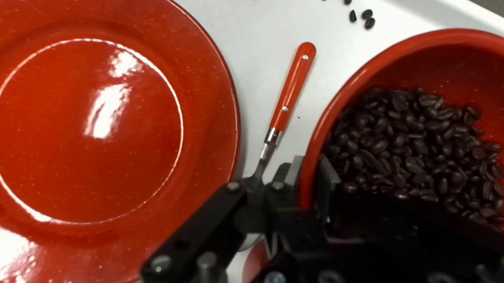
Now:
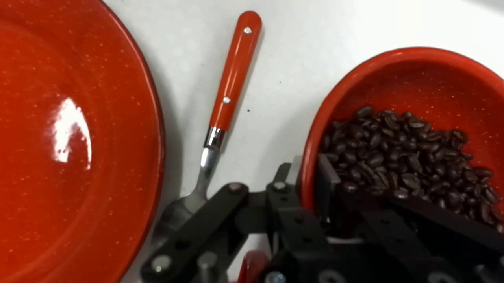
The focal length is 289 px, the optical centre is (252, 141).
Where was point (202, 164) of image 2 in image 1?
[261, 156]
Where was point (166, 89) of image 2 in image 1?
[238, 96]
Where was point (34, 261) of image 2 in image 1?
[135, 213]
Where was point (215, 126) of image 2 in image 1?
[274, 127]
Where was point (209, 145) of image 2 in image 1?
[268, 141]
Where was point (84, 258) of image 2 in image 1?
[174, 214]
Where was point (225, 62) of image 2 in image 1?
[284, 79]
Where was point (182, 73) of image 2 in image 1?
[251, 84]
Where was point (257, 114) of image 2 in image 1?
[304, 120]
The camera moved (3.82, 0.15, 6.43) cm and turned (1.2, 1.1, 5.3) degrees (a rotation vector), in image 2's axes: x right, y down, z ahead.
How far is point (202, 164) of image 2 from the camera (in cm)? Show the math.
Same point in image 1: (261, 156)
Lens distortion: small
Without the rotation = (261, 156) rotated by (-1.2, -1.1, -5.3) degrees = (257, 161)
Disparity in x = 257 - 202 = 55 px
Pixels from centre = 257 - 252 = 5 px
Depth = (focal length * move right - pixels from centre * move ahead) / disparity = (289 * 3.82 - 5 * 6.43) / 55 = (1103.98 - 32.15) / 55 = 1071.83 / 55 = 19.5 cm
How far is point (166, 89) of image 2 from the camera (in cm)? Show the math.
Same point in image 1: (238, 96)
Lens distortion: small
Without the rotation = (238, 96) rotated by (-1.2, -1.1, -5.3) degrees = (229, 104)
Disparity in x = 229 - 166 = 63 px
Pixels from centre = 229 - 252 = -23 px
Depth = (focal length * move right - pixels from centre * move ahead) / disparity = (289 * 3.82 - (-23) * 6.43) / 63 = (1103.98 - (-147.89)) / 63 = 1251.87 / 63 = 19.9 cm
